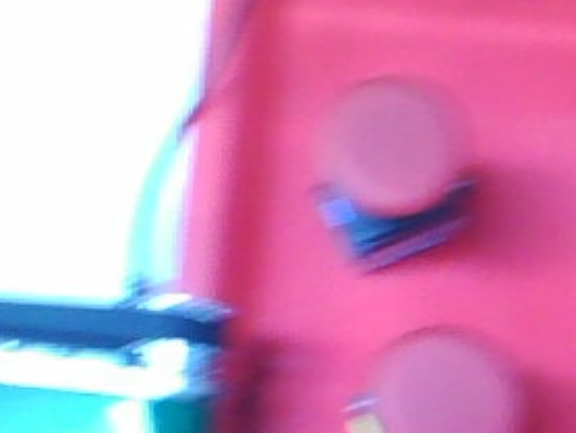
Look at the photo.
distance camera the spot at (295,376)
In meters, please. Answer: Maybe 0.328 m.
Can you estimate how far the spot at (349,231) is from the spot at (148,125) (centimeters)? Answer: ~9.2 cm
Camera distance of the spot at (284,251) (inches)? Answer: That's 13.4 in.
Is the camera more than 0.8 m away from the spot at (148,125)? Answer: no
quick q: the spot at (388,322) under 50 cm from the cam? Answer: yes
